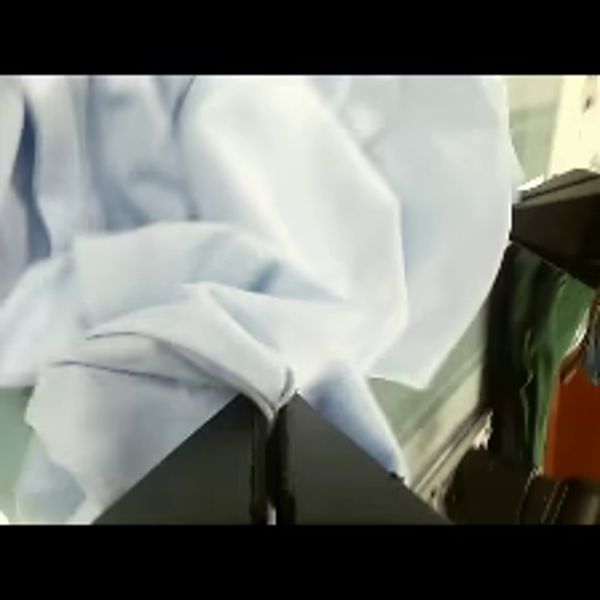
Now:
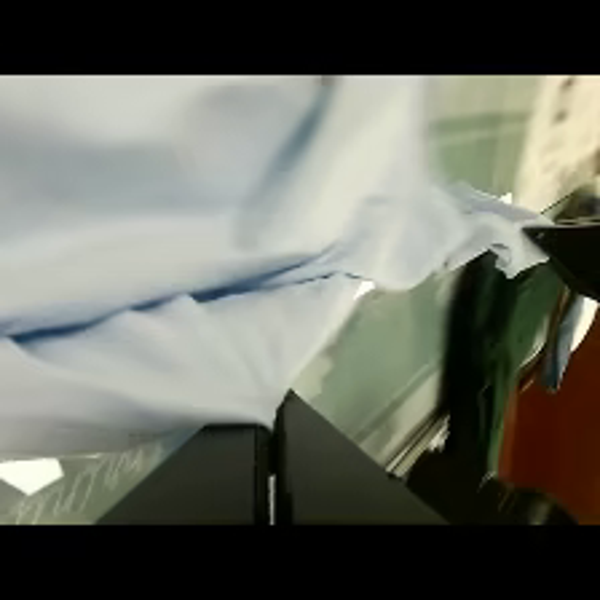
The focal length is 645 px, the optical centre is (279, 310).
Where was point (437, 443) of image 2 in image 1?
[481, 440]
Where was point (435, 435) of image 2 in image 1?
[478, 432]
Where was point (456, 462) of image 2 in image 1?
[500, 462]
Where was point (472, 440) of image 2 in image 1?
[516, 439]
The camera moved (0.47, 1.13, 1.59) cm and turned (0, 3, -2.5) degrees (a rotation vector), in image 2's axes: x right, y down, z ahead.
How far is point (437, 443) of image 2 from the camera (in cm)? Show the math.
Match in image 1: (481, 440)
Lens distortion: small
With the camera's turn undone = (481, 440) rotated by (0, -3, 2.5) degrees = (439, 446)
Disparity in y = 446 - 443 = 3 px, too small to triangulate
Estimated depth ≈ 71.8 cm
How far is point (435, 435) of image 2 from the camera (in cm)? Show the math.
Match in image 1: (478, 432)
Lens distortion: small
With the camera's turn undone = (478, 432) rotated by (0, -3, 2.5) degrees = (436, 438)
Disparity in y = 438 - 435 = 3 px, too small to triangulate
Estimated depth ≈ 70.7 cm
